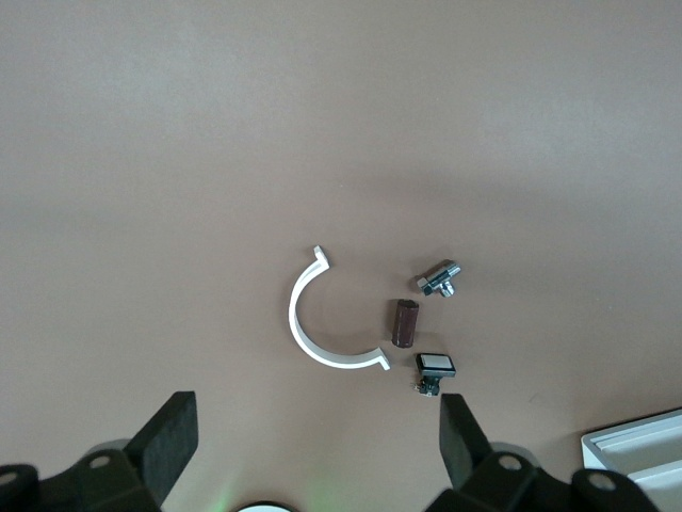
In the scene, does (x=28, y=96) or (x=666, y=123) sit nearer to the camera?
(x=28, y=96)

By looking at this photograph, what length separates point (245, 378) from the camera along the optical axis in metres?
0.594

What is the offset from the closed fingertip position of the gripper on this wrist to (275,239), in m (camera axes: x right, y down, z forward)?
(-0.078, -0.089, 0.368)

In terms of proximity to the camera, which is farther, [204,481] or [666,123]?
[204,481]

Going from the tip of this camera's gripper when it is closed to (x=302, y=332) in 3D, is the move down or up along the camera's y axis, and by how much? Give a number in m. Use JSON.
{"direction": "down", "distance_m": 0.035}

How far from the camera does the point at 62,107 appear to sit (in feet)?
1.541

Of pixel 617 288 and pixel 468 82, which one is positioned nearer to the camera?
pixel 468 82

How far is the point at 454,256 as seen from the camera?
0.554 m

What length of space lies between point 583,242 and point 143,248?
0.583 m

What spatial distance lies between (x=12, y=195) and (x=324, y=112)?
1.285 feet

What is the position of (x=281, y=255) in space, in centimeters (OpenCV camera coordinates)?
(-8.1, -0.7, 54.0)

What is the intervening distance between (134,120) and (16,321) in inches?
12.61

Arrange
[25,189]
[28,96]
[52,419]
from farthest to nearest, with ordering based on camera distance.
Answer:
[52,419]
[25,189]
[28,96]

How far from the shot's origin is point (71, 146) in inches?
19.03

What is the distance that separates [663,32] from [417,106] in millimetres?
298

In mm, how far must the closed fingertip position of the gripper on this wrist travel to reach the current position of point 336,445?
526

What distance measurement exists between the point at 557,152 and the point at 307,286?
1.194ft

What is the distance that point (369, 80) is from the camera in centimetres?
48.0

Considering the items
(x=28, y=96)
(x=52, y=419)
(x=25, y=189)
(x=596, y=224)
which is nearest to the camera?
(x=28, y=96)

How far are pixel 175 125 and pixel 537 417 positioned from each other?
0.668 meters

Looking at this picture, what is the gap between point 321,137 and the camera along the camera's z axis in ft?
1.629

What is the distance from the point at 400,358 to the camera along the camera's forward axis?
0.599m

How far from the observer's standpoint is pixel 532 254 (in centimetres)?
55.9

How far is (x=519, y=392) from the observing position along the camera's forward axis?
62.9cm

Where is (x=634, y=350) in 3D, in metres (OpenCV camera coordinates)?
(0.439, 0.136, 0.619)

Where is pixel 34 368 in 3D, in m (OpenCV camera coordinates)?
(-0.431, 0.150, 0.570)

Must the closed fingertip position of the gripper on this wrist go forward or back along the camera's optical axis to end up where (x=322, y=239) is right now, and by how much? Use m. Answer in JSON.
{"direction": "forward", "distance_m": 0.372}
